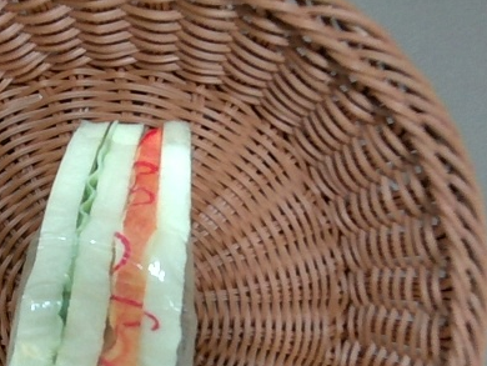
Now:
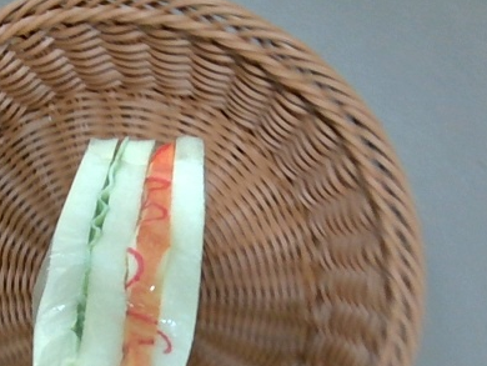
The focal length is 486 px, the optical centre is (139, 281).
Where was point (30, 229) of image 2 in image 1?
[5, 234]
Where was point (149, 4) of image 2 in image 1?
out of view
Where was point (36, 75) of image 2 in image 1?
[30, 38]
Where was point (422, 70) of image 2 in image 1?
[476, 84]
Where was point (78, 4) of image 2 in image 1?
out of view
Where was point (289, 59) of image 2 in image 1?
[361, 48]
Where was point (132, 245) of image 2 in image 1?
moved
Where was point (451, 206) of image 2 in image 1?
out of view
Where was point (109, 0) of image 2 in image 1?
out of view
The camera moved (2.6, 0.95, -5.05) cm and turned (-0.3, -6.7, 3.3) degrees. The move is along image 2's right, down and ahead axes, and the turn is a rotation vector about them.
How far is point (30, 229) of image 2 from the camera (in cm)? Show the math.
In image 1: (5, 234)
Lens distortion: small
With the camera's turn undone = (5, 234) rotated by (0.3, 6.7, -3.3) degrees = (62, 239)
Disparity in x = 62 - 30 = 32 px
Pixels from centre = 62 - 139 = -77 px
Depth = (focal length · move right - pixels from centre · move ahead) / disparity = (486 · 2.6 - (-77) · (-5.05)) / 32 = (1263.6 - 388.85) / 32 = 874.75 / 32 = 27.3 cm
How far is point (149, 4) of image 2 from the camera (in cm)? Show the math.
In image 1: out of view, so can't triangulate
Depth ≈ 20.6 cm
